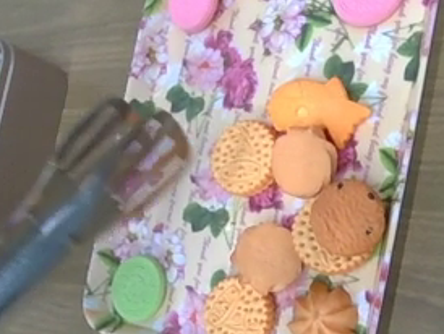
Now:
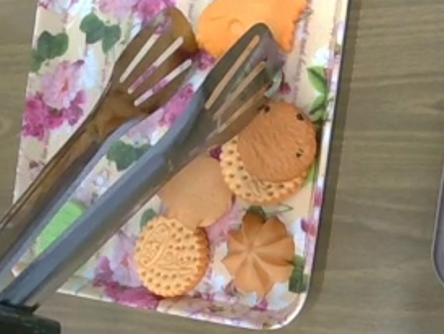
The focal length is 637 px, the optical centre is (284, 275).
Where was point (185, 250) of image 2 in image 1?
[253, 312]
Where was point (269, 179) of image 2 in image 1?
[338, 252]
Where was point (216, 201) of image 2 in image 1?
[286, 269]
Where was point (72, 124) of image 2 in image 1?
[152, 185]
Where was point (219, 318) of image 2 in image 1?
out of view
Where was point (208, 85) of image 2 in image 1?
moved
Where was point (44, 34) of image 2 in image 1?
[133, 101]
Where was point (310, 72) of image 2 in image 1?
[382, 152]
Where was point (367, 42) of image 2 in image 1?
[437, 129]
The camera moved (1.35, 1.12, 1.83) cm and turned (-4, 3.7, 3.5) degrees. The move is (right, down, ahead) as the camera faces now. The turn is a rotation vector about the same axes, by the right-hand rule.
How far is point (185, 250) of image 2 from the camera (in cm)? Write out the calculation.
Match in image 1: (253, 312)
Lens distortion: small
Corrected for the turn = (253, 312) rotated by (4, -3.7, -3.5) degrees = (213, 271)
Parallax in x = 213 − 185 = 28 px
Pixels from centre = 213 − 284 = -71 px
Depth = (focal length × move right − pixels from centre × move ahead) ÷ parallax = (637 × 1.35 − (-71) × 1.83) ÷ 28 = (859.95 − (-129.93)) ÷ 28 = 989.88 ÷ 28 = 35.4 cm
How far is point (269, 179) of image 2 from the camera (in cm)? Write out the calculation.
Match in image 1: (338, 252)
Lens distortion: small
Corrected for the turn = (338, 252) rotated by (4, -3.7, -3.5) degrees = (294, 205)
Parallax in y = 205 − 179 = 26 px
Pixels from centre = 205 − 275 = -70 px
Depth = (focal length × move down − pixels from centre × move ahead) ÷ parallax = (637 × 1.12 − (-70) × 1.83) ÷ 26 = (713.44 − (-128.1)) ÷ 26 = 841.54 ÷ 26 = 32.4 cm
